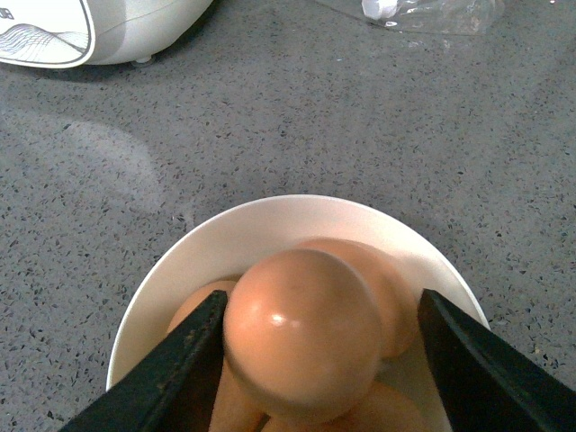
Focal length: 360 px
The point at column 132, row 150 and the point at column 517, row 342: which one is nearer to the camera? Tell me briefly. The point at column 517, row 342 is the nearer one.
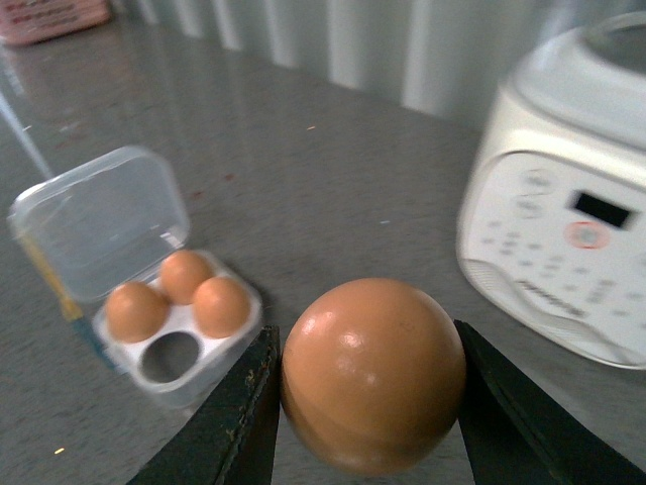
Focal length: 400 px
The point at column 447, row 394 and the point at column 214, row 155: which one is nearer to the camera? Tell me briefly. The point at column 447, row 394 is the nearer one.
